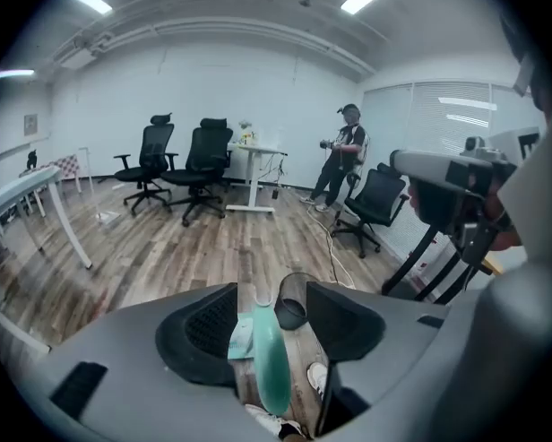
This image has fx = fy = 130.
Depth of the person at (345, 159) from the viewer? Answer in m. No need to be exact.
1.7
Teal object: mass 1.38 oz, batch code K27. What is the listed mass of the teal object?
The teal object's listed mass is 1.38 oz.
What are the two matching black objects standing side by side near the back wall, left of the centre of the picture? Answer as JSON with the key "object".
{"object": "office chairs"}
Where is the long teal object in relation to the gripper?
between the gripper's jaws
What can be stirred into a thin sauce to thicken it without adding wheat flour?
a cornstarch slurry
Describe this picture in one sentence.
A wide fisheye view over a gripper shows a white-walled room with a wood-look floor, black office chairs, white tables and someone in a cap standing near the back.
